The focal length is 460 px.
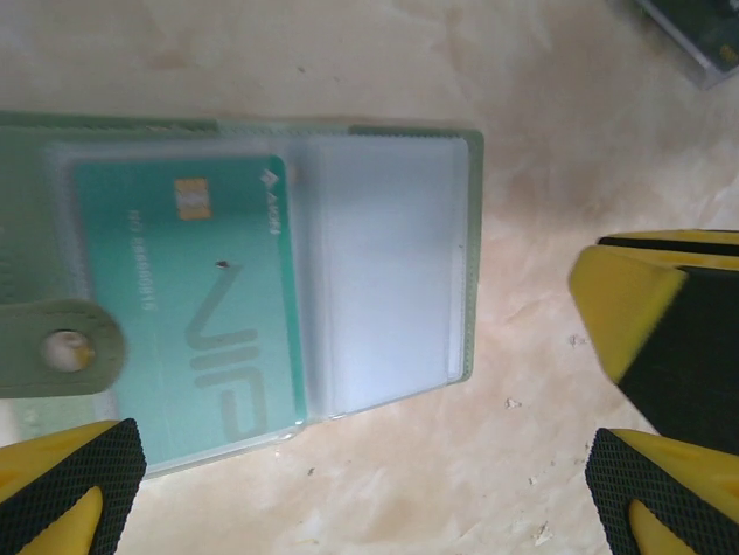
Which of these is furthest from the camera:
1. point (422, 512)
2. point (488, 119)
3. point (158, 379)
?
point (422, 512)

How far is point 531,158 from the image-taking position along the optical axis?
0.661 ft

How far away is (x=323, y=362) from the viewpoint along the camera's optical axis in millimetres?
159

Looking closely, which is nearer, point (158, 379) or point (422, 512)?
point (158, 379)

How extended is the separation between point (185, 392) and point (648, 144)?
0.829ft

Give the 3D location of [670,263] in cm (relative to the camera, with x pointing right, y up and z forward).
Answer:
(7.7, 0.4, 11.8)

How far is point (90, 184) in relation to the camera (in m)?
0.118

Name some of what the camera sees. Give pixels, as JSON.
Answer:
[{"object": "clear pocket", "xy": [388, 265]}]

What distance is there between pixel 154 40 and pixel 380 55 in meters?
0.071

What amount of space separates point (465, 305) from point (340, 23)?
0.114 meters

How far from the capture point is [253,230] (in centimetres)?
13.9

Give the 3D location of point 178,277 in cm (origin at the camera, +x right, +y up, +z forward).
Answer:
(-5.5, 0.0, 13.0)

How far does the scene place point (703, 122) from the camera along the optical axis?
26.7 cm

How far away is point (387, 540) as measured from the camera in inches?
7.80

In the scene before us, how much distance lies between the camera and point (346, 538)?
186mm

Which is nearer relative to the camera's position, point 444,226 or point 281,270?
point 281,270

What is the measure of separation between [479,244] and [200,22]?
0.422ft

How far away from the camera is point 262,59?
0.449 feet
